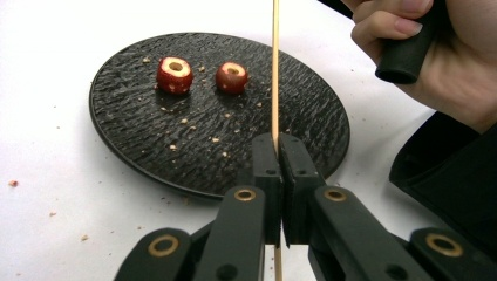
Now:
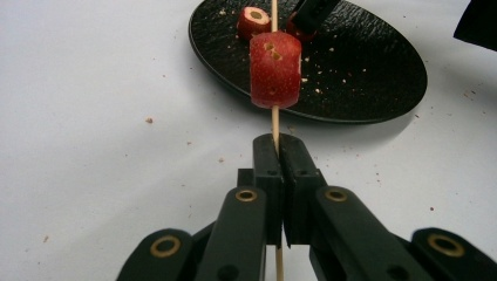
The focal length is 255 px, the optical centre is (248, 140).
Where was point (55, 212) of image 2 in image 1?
out of view
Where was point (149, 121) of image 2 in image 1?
[15, 184]
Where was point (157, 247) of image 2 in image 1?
on the gripper
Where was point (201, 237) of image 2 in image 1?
on the gripper
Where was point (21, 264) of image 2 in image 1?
out of view
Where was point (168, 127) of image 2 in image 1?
[35, 192]
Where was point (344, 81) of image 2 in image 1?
hidden
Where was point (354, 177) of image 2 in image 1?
hidden
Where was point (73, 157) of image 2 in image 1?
out of view
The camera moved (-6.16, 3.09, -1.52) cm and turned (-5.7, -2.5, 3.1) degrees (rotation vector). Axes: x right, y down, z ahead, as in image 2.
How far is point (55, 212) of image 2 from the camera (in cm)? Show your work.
Match in image 1: out of view, so can't triangulate
Depth by eye ≈ 12.6 cm
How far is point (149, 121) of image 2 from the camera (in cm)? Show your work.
Match in image 1: (15, 184)
Lens distortion: small
With the camera's turn undone = (15, 184) rotated by (5.7, 2.5, -3.1) degrees = (40, 169)
Disparity in x = 40 - 149 = -109 px
Pixels from centre = 40 - 248 = -208 px
Depth = (focal length × move right - pixels from centre × move ahead) / disparity = (255 × (-6.16) - (-208) × (-1.52)) / (-109) = (-1570.8 - 316.16) / (-109) = -1886.96 / (-109) = 17.3 cm
